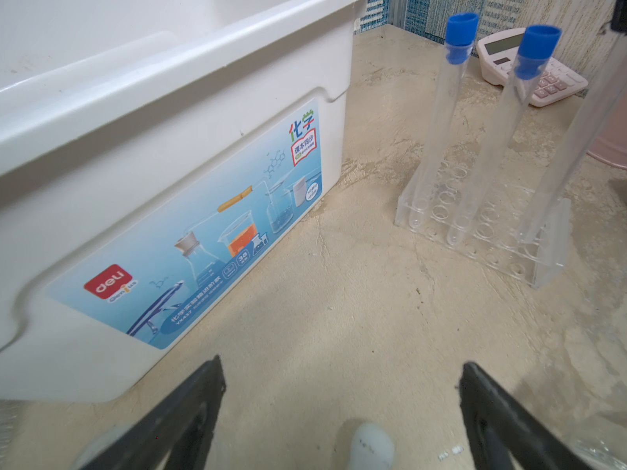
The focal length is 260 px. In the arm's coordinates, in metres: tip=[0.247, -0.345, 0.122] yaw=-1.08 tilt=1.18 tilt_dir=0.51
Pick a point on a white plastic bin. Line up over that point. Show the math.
White plastic bin: pixel (140, 100)
Going straight down, the gripper lands at: (344, 422)
Error right in the image ~ -0.070 m
Error up in the image ~ 0.073 m
Image right, in the arm's axes = (cos(yaw), sin(yaw)) = (cos(-1.08), sin(-1.08)) = (0.471, -0.882)
Image up, in the arm's axes = (-sin(yaw), cos(yaw)) = (0.882, 0.471)
Move = error right * image right + error up * image up = -0.070 * (0.471, -0.882) + 0.073 * (0.882, 0.471) = (0.031, 0.096) m
Goal = tip + move = (0.247, -0.345) + (0.031, 0.096) = (0.278, -0.249) m
Distance to move = sqrt(0.031**2 + 0.096**2) = 0.101 m
Lined up before the move (within 0.02 m)? 0.101 >= 0.02, so no
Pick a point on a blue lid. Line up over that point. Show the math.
Blue lid: pixel (463, 22)
Going straight down, the gripper lands at: (344, 422)
Error right in the image ~ 0.068 m
Error up in the image ~ 0.140 m
Image right, in the arm's axes = (cos(yaw), sin(yaw)) = (cos(-1.08), sin(-1.08)) = (0.471, -0.882)
Image up, in the arm's axes = (-sin(yaw), cos(yaw)) = (0.882, 0.471)
Move = error right * image right + error up * image up = 0.068 * (0.471, -0.882) + 0.140 * (0.882, 0.471) = (0.156, 0.006) m
Goal = tip + move = (0.247, -0.345) + (0.156, 0.006) = (0.403, -0.339) m
Distance to move = sqrt(0.156**2 + 0.006**2) = 0.156 m
Lined up before the move (within 0.02 m)? 0.156 >= 0.02, so no
